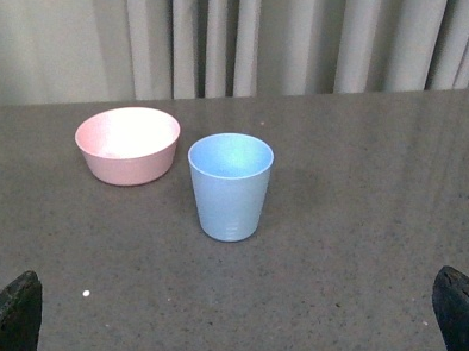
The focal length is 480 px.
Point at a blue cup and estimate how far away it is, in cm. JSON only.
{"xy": [232, 163], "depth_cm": 46.6}
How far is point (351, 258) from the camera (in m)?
0.427
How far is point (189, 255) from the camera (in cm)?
43.5
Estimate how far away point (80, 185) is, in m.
0.534
